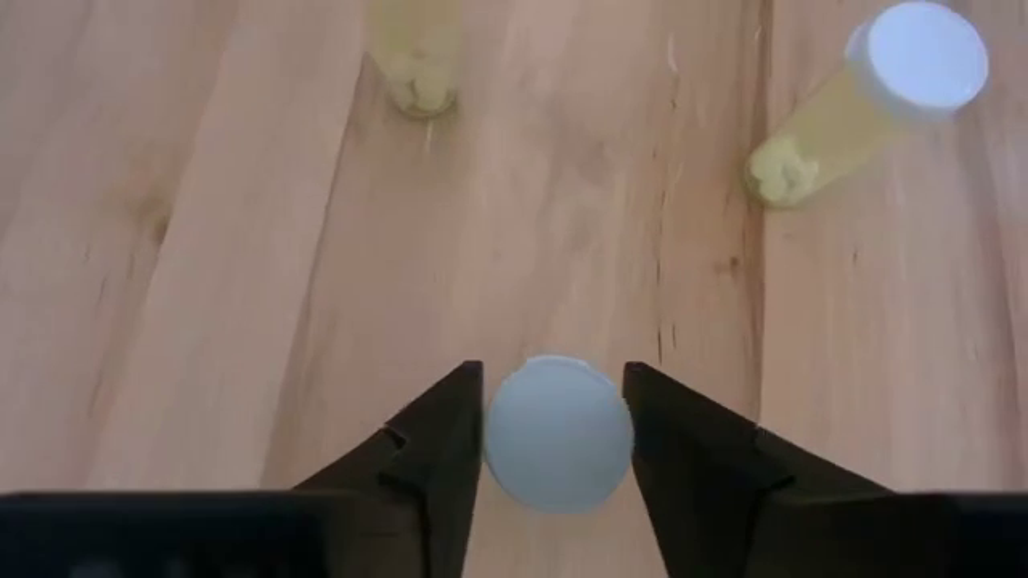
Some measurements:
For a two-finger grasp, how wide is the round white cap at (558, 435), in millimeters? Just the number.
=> 25
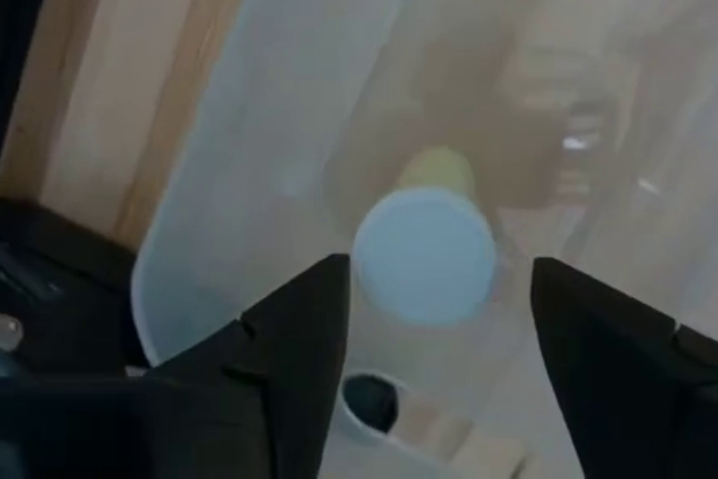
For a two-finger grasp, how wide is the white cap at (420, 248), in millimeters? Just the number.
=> 27
